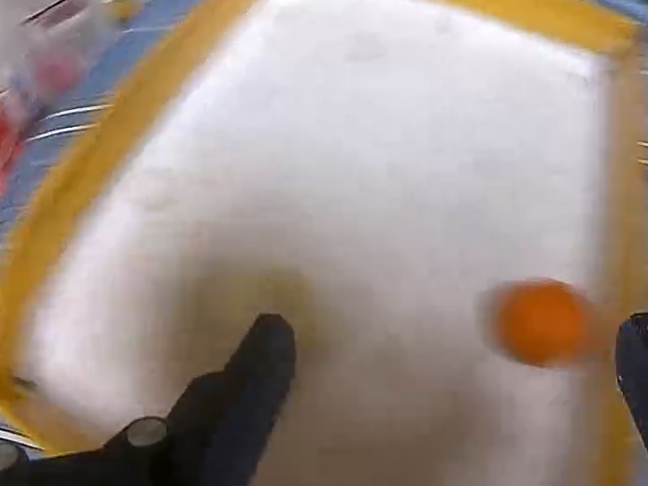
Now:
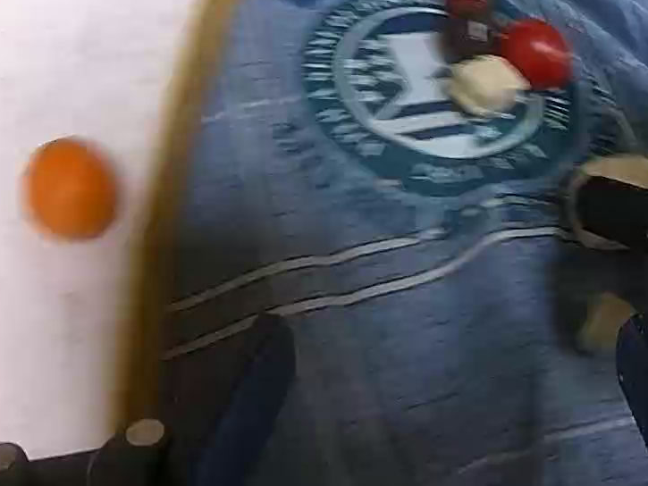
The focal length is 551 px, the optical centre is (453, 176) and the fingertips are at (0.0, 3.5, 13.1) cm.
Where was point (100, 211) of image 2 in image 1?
[574, 352]
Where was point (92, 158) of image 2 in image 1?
[573, 306]
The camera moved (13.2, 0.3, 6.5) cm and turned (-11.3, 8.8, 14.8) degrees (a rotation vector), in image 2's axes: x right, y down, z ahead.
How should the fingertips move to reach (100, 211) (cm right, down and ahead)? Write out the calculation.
Match in image 1: (574, 352)
Lens distortion: too large to triangulate
Estimated depth ~ 15.3 cm
Right of the camera ~ -11.6 cm
Down from the camera ~ 1.1 cm
From the fingertips = (right, down, depth) - fingertips = (-11.6, 1.1, 15.3) - (0.0, 3.5, 13.1) = (-11.6, -2.4, 2.2) cm
Between the fingers? no
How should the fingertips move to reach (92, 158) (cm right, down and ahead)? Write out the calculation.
Match in image 1: (573, 306)
Lens distortion: too large to triangulate
Estimated depth ~ 15.3 cm
Right of the camera ~ -11.9 cm
Down from the camera ~ -0.6 cm
From the fingertips = (right, down, depth) - fingertips = (-11.9, -0.6, 15.3) - (0.0, 3.5, 13.1) = (-11.9, -4.1, 2.2) cm
Between the fingers? no
